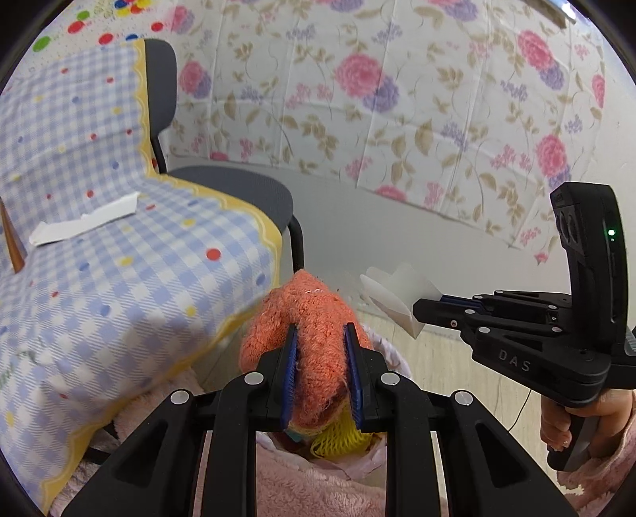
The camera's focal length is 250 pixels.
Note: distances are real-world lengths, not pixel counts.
est. distance the spot at pixel (260, 129) to the spot at pixel (518, 203)	67.8 centimeters
the spot at pixel (390, 418) compared to the spot at pixel (330, 217), nearer	the spot at pixel (390, 418)
Euclidean the spot at pixel (355, 369)–the spot at pixel (340, 356)	1.3 centimeters
